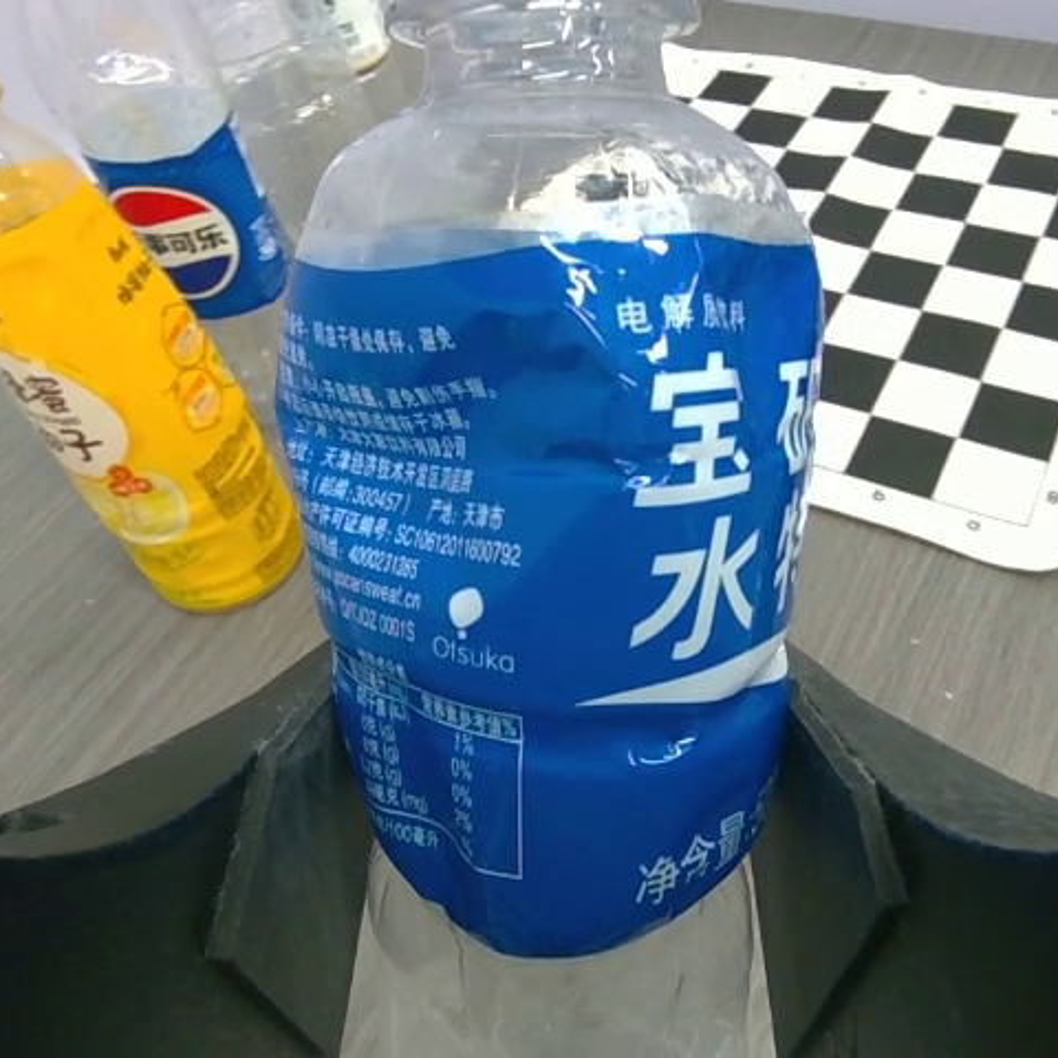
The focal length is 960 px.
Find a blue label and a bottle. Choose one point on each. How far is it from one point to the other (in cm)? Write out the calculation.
Blue label: at (545, 397), depth: about 8.1 cm
Bottle: at (117, 380), depth: about 30.5 cm
Offset across the image: about 14.9 cm
Depth offset = 30.5 - 8.1 = 22.4 cm
Distance = sqrt(offset across the image^2 + depth offset^2) = sqrt(14.9^2 + 22.4^2) = 26.9 cm
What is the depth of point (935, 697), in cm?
33.2
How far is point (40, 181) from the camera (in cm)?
27.2
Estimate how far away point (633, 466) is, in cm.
8.2
